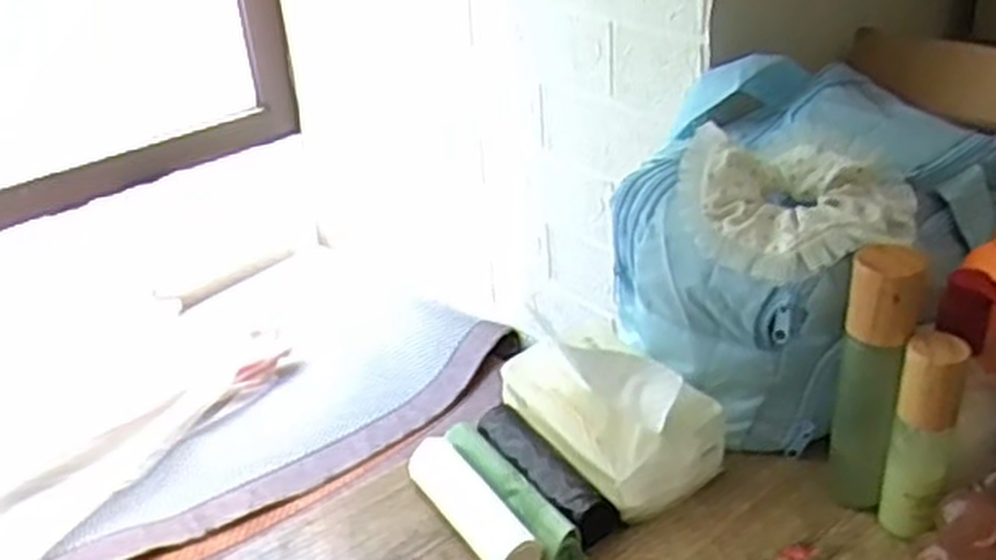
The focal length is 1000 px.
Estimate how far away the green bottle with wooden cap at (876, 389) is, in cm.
62.1
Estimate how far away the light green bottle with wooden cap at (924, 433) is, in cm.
60.0
